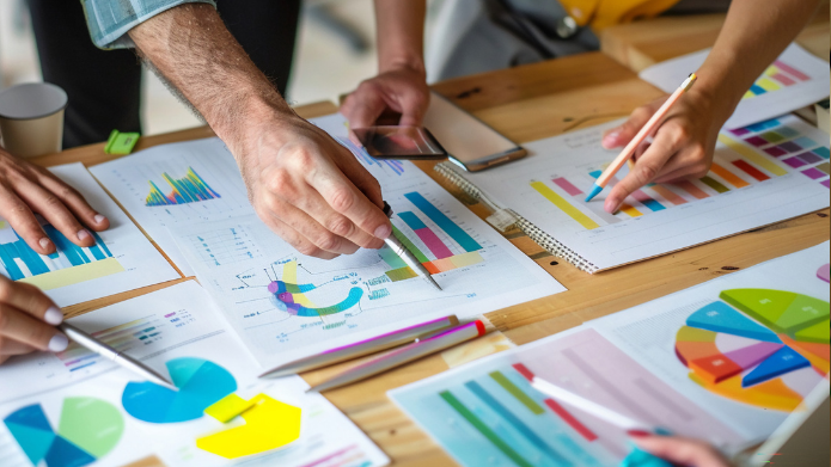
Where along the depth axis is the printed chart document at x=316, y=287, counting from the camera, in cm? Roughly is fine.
77

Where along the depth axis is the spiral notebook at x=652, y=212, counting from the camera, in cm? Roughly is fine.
86

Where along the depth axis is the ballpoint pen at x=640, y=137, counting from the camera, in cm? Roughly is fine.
86

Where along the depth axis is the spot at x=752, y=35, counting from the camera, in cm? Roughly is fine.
97

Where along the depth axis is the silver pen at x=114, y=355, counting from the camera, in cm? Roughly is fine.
69

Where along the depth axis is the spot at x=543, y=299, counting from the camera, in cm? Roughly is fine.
76

